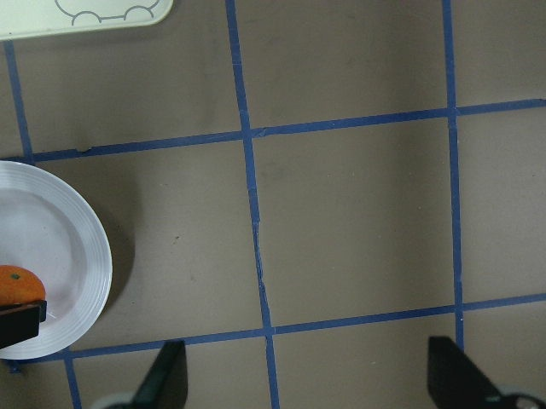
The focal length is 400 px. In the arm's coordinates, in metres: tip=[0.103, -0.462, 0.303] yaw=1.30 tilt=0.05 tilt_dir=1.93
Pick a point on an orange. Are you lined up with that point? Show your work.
Orange: pixel (21, 287)
Going straight down, the gripper lands at: (275, 232)
Gap right in the image ≈ -0.259 m
Gap up in the image ≈ -0.039 m
Image right, in the arm's axes = (cos(yaw), sin(yaw)) = (cos(1.30), sin(1.30)) = (0.267, 0.964)
Image up, in the arm's axes = (-sin(yaw), cos(yaw)) = (-0.964, 0.267)
Move = gap right * image right + gap up * image up = -0.259 * (0.267, 0.964) + (-0.039) * (-0.964, 0.267) = (-0.032, -0.260) m
Goal = tip + move = (0.103, -0.462) + (-0.032, -0.260) = (0.071, -0.722) m
Length of the move = sqrt((-0.032)^2 + (-0.260)^2) = 0.262 m
Lined up (within 0.02 m)? 0.262 >= 0.02, so no
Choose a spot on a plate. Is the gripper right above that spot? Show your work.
Plate: pixel (54, 236)
Going straight down, the gripper lands at: (275, 232)
Gap right in the image ≈ -0.254 m
Gap up in the image ≈ 0.004 m
Image right, in the arm's axes = (cos(yaw), sin(yaw)) = (cos(1.30), sin(1.30)) = (0.267, 0.964)
Image up, in the arm's axes = (-sin(yaw), cos(yaw)) = (-0.964, 0.267)
Move = gap right * image right + gap up * image up = -0.254 * (0.267, 0.964) + 0.004 * (-0.964, 0.267) = (-0.072, -0.244) m
Goal = tip + move = (0.103, -0.462) + (-0.072, -0.244) = (0.031, -0.706) m
Length of the move = sqrt((-0.072)^2 + (-0.244)^2) = 0.254 m
Lined up (within 0.02 m)? 0.254 >= 0.02, so no
